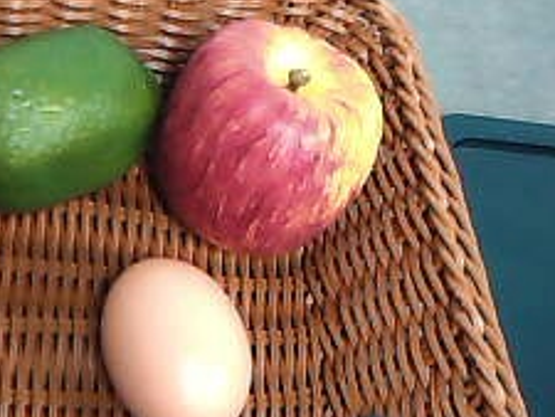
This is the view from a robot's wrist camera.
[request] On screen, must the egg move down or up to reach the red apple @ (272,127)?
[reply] up
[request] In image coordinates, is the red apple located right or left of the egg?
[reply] right
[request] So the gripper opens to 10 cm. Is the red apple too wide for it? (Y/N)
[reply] N
